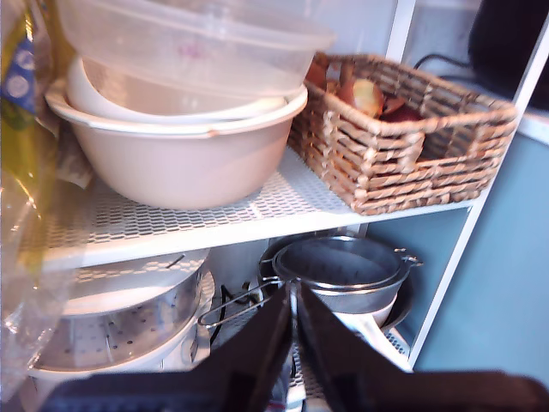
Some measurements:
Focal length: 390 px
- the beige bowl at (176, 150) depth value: 12 inches.
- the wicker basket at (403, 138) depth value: 15 inches.
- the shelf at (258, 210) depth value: 16 inches.
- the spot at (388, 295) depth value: 22 inches.
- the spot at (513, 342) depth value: 23 inches.
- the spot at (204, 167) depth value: 13 inches.
